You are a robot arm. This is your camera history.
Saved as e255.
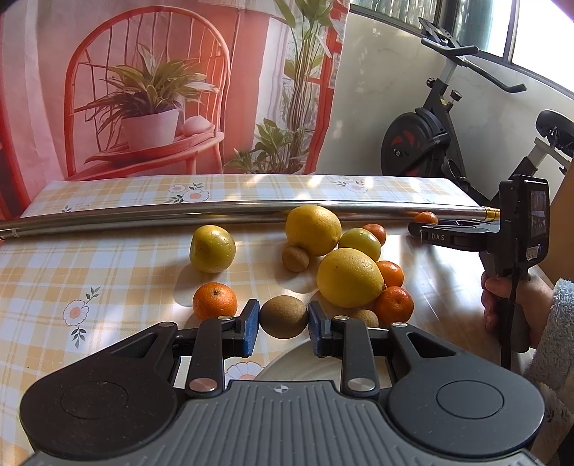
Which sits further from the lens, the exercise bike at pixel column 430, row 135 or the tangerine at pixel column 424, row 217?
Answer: The exercise bike.
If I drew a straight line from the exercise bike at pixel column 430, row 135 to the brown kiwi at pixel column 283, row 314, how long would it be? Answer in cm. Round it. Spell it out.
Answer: One hundred twenty-two centimetres.
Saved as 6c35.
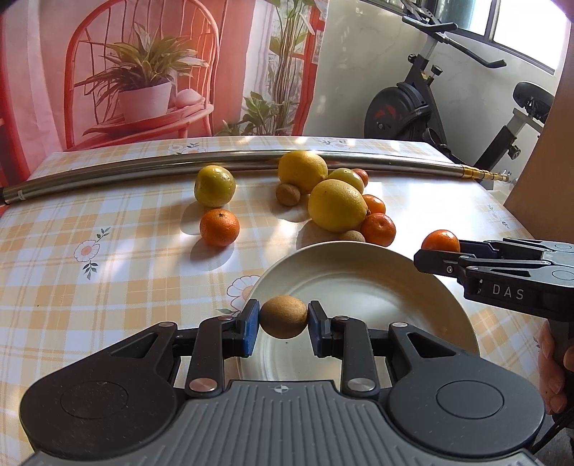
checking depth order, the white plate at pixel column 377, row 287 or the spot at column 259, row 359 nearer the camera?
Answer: The spot at column 259, row 359.
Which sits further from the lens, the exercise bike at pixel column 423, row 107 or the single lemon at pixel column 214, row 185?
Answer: The exercise bike.
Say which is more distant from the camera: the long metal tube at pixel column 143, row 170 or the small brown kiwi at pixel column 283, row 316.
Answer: The long metal tube.
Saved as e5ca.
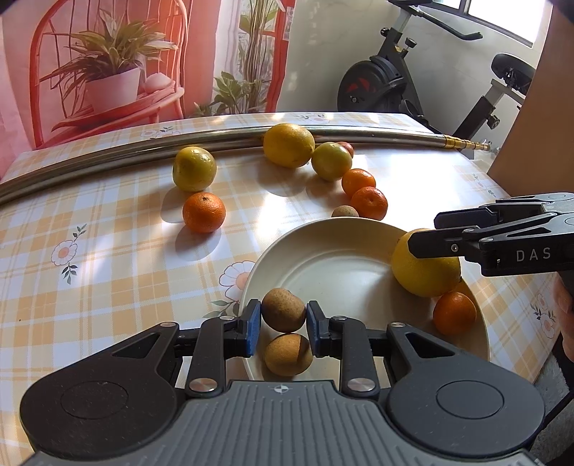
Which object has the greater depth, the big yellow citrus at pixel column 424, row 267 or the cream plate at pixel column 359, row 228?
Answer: The cream plate.
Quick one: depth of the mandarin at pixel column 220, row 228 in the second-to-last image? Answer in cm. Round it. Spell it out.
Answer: Twenty-four centimetres.
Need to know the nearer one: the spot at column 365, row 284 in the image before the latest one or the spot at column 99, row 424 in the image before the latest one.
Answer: The spot at column 99, row 424 in the image before the latest one.
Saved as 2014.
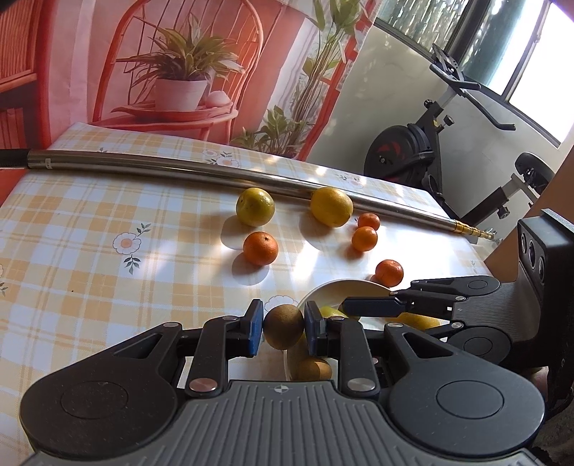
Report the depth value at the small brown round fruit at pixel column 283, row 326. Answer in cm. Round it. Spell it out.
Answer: Thirteen centimetres.
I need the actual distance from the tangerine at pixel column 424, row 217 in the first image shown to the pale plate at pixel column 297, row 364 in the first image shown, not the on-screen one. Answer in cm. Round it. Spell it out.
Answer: Twenty-eight centimetres.
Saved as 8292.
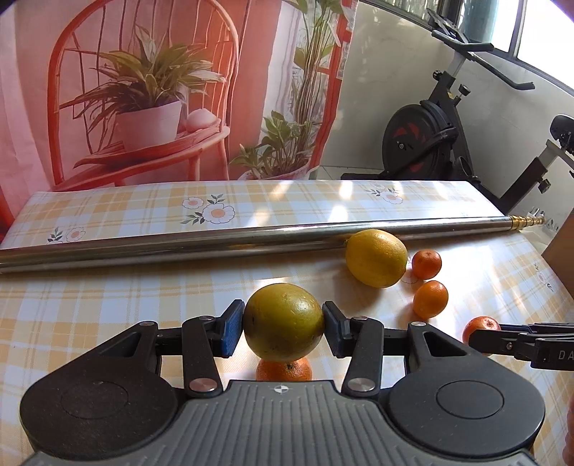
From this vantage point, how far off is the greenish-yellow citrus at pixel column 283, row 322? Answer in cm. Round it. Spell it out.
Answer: Twelve centimetres.
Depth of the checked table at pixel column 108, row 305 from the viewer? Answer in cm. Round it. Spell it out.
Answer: Twenty centimetres.
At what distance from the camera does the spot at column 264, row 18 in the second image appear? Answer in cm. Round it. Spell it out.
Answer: Fifty-nine centimetres.
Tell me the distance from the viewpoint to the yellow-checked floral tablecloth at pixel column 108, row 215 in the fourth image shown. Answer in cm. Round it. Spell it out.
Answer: Twenty-six centimetres.
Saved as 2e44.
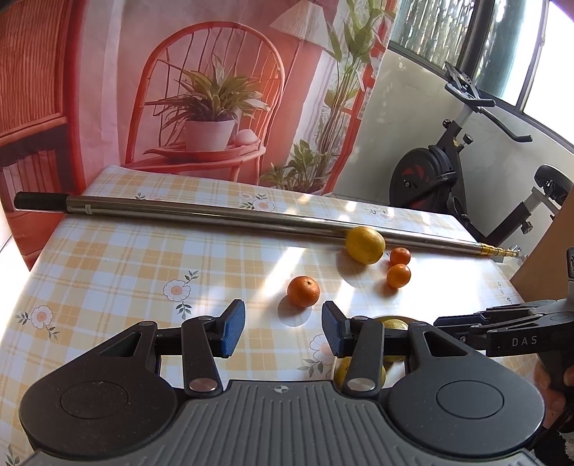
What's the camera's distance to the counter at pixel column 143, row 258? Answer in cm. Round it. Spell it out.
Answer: Thirty centimetres.
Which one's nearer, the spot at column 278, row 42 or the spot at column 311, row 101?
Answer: The spot at column 278, row 42.
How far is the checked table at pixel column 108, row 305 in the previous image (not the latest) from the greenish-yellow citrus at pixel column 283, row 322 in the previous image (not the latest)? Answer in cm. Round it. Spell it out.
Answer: Seventeen centimetres.
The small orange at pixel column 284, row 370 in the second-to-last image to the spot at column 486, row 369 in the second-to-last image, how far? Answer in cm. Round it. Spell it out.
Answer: Thirteen centimetres.
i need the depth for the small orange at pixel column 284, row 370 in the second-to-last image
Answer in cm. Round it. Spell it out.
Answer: Sixteen centimetres.
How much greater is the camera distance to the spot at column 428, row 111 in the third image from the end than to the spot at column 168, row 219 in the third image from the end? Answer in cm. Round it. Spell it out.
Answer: Eighty centimetres.
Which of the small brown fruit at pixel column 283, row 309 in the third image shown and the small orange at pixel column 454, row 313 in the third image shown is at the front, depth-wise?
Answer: The small brown fruit.
